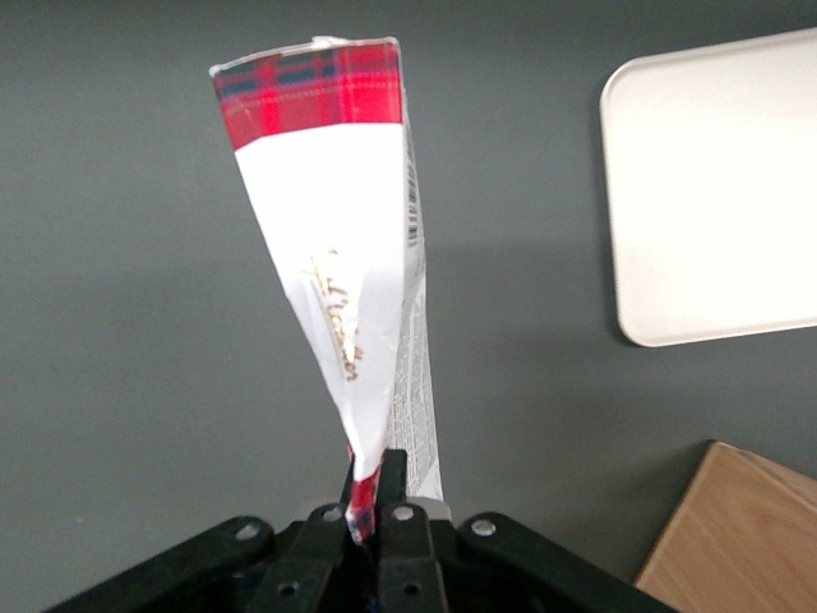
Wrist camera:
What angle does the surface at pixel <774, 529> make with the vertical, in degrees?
Approximately 2°.
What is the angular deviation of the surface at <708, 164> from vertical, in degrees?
Approximately 90°.
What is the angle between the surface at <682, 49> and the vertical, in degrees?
Approximately 90°.
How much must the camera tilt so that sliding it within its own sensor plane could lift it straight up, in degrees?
Approximately 81°.
